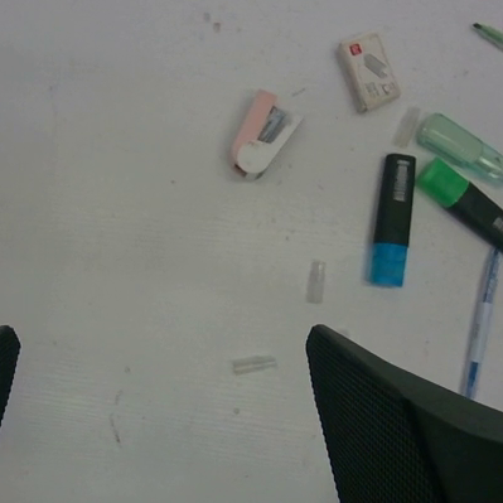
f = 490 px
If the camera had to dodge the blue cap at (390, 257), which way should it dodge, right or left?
Left.
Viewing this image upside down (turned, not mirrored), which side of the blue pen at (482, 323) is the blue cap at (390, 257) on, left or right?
Right.
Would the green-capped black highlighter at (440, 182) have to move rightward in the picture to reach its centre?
No.
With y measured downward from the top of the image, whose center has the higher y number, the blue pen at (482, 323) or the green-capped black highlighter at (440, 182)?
The blue pen.
